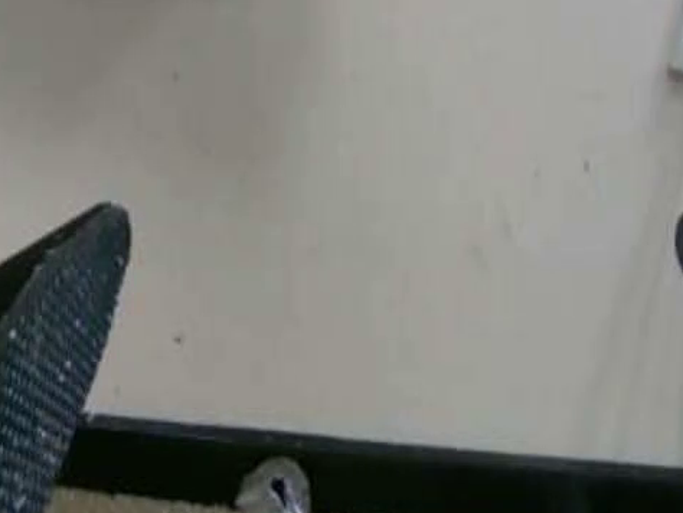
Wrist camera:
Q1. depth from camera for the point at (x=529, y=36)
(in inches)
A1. 15.3 inches.

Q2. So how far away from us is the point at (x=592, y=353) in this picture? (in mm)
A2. Looks like 476 millimeters.

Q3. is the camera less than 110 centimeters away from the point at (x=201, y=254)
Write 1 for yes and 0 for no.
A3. 1

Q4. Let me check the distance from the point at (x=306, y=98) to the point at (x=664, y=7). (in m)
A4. They're about 0.207 meters apart.

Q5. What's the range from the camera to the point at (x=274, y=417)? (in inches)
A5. Estimated at 20.2 inches.

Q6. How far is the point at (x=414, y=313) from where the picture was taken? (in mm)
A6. Its depth is about 469 millimeters.

